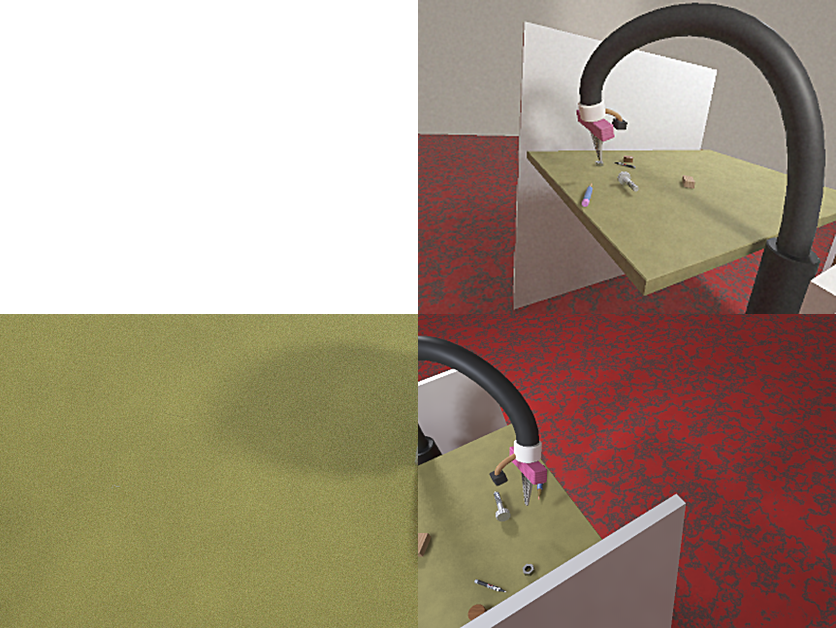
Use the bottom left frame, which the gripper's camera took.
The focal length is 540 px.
<question>From this vantage point, how far off is the surface at (x=175, y=455)? Answer in centimeters.</question>
<answer>~17.5 cm</answer>
<question>farther from camera: the surface at (x=397, y=342) than the surface at (x=34, y=508)? (Y/N)</question>
<answer>N</answer>
<question>Tell me the distance from the viewpoint to the surface at (x=127, y=512). Answer in centimeters.</question>
<answer>~17.9 cm</answer>
<question>How much distance separates the camera from the surface at (x=204, y=559)? Answer in centimeters.</question>
<answer>~16.9 cm</answer>
<question>distance camera the surface at (x=109, y=579)
Answer in centimeters.</question>
<answer>~17.9 cm</answer>
<question>How far into the scene is the surface at (x=62, y=343), counting from the camera? Answer in centimeters.</question>
<answer>~19.0 cm</answer>
<question>How far is the surface at (x=127, y=512) to the surface at (x=204, y=559)? Answer in centimeters.</question>
<answer>~3.0 cm</answer>
